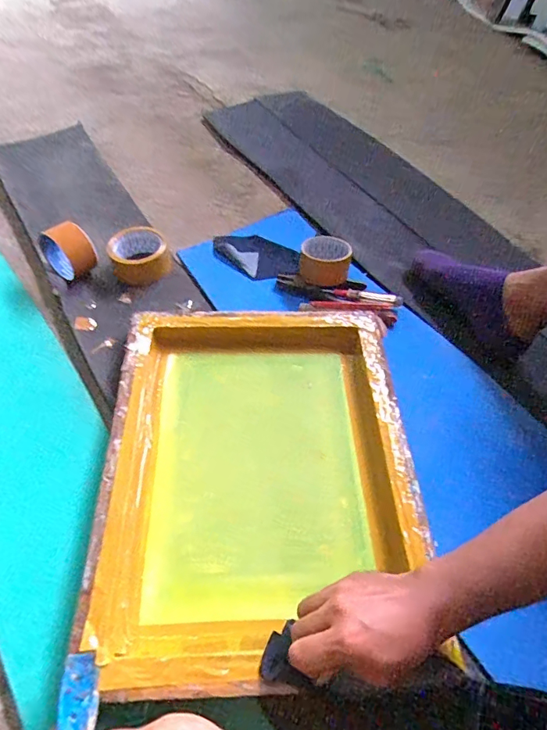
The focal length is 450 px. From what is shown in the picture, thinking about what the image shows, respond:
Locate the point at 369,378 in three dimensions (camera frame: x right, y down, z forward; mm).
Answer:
(130, 19, 617)

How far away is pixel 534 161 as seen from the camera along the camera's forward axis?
544 mm

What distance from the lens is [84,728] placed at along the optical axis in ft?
1.205

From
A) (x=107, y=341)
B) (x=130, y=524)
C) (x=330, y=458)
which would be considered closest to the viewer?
(x=130, y=524)

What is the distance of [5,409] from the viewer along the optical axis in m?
0.600

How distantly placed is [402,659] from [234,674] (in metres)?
0.152

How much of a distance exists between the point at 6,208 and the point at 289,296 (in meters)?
0.550

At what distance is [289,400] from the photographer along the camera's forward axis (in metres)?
0.625

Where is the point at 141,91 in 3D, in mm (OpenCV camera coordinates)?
(-325, -669, 1111)

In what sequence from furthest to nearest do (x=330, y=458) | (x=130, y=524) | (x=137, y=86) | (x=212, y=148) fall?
(x=137, y=86), (x=212, y=148), (x=330, y=458), (x=130, y=524)

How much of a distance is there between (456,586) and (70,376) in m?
0.523

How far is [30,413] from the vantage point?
0.597 metres

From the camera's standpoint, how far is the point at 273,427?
600mm

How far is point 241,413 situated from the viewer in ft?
1.997

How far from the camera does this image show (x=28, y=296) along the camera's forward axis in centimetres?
69.6

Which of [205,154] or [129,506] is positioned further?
[205,154]

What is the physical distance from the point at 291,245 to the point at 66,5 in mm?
1291

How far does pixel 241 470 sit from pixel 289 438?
3.00 inches

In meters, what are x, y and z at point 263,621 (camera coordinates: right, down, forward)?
(-0.010, 0.258, 0.456)

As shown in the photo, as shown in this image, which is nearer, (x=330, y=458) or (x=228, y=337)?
(x=330, y=458)

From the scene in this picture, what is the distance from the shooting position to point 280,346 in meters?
0.663

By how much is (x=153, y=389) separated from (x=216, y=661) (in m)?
0.321

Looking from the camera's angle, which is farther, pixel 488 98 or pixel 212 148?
pixel 212 148
